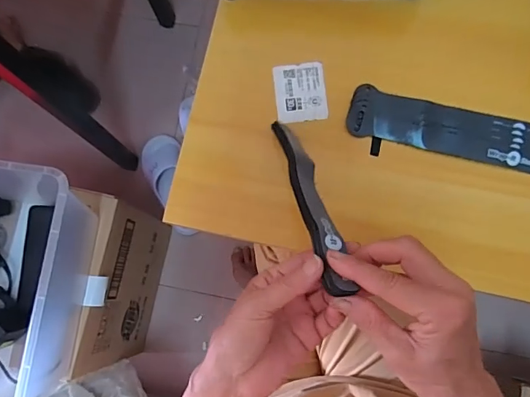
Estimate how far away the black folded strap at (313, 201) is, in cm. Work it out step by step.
Edge pixels: (286, 126), (344, 297)
Physical size: about 13.9 cm
Apparent size = sqrt((344 - 286)^2 + (297 - 126)^2) = 181 px
Focal length: about 410 px
Distance = focal length * physical size / apparent size = 410 * 13.9 / 181 = 31.5 cm
